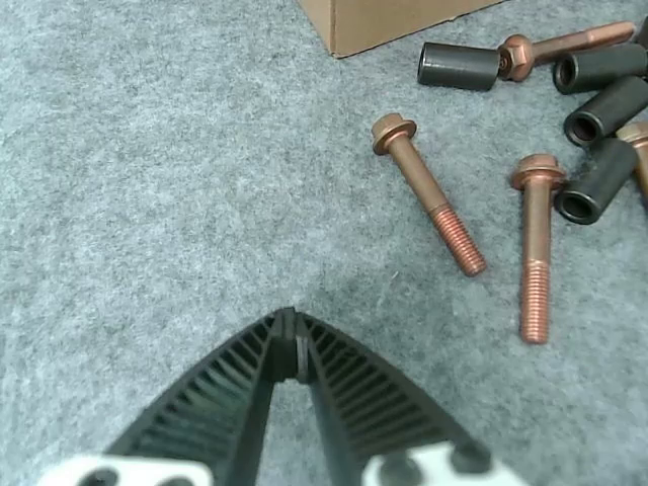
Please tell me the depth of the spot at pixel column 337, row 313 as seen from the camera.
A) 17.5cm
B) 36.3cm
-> A
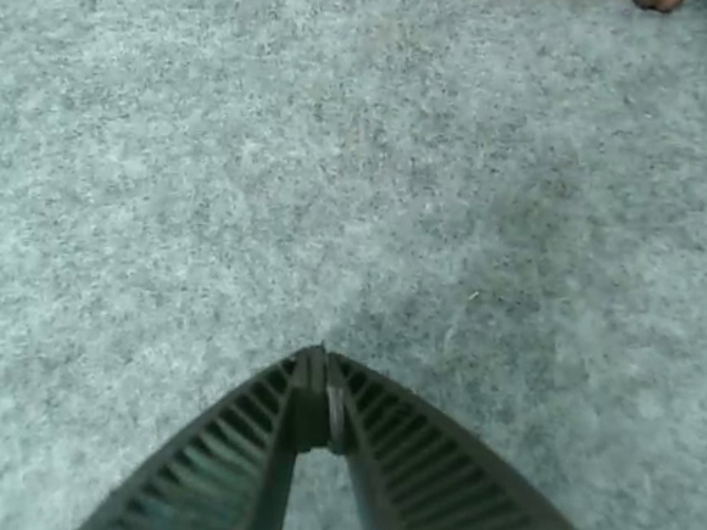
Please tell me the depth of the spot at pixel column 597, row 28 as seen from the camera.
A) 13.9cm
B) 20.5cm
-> B
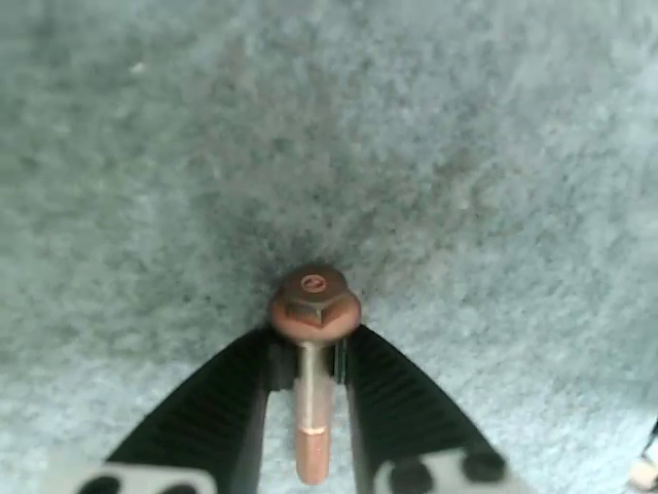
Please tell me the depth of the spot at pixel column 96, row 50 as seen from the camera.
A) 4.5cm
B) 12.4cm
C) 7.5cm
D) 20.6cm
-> C
